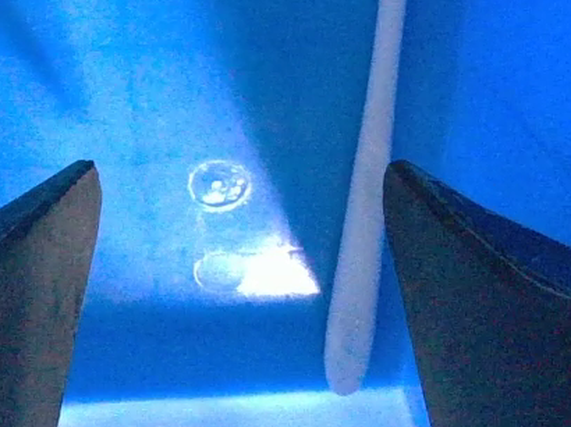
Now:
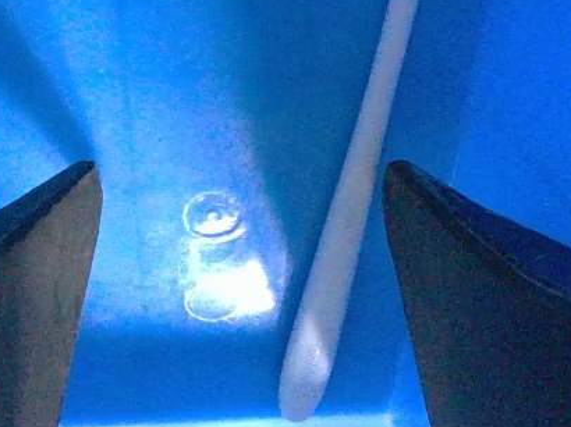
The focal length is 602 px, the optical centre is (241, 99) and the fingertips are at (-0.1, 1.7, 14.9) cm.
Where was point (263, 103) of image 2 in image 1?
[264, 73]
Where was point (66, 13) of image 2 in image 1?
out of view
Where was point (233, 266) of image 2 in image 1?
[239, 236]
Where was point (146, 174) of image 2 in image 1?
[151, 145]
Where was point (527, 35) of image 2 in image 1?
out of view
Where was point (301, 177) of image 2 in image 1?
[302, 144]
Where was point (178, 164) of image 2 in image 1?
[181, 135]
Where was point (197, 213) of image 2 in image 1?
[201, 183]
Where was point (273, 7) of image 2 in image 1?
out of view
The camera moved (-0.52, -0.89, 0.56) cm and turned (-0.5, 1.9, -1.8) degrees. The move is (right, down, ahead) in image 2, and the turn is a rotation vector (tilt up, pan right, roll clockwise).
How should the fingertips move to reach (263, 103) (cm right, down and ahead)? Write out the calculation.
Same point in image 1: (264, 73)
Lens distortion: small
Without the rotation = (264, 73) rotated by (0.5, -1.9, 1.8) degrees = (245, 68)
Parallax in y = 68 - 103 = -35 px
Pixels from centre = 68 - 99 = -31 px
Depth = (focal length · move down - pixels from centre · move ahead) / parallax = (602 · (-0.89) - (-31) · 0.56) / (-35) = (-535.78 - (-17.36)) / (-35) = -518.42 / (-35) = 14.8 cm
Right of the camera = (x - centre x) · depth / focal length = (263 - 241) · 14.8 / 602 = 0.5 cm
Down from the camera = (y - centre y) · depth / focal length = (103 - 99) · 14.8 / 602 = 0.1 cm
Offset = (right, down, depth) - fingertips = (0.5, 0.1, 14.8) - (-0.1, 1.7, 14.9) = (0.6, -1.6, -0.1) cm
Would the fingertips close on that exact spot? maybe
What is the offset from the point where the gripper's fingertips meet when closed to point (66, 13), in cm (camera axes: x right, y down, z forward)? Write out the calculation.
Same point in image 1: out of view, so can't triangulate
Depth ≈ 13.3 cm
Right of the camera = (x - centre x) · depth / focal length = (66 - 241) · 13.3 / 602 = -3.9 cm
Down from the camera = (y - centre y) · depth / focal length = (13 - 99) · 13.3 / 602 = -1.9 cm
Offset = (right, down, depth) - fingertips = (-3.9, -1.9, 13.3) - (-0.1, 1.7, 14.9) = (-3.8, -3.6, -1.6) cm
Would the fingertips close on that exact spot? no
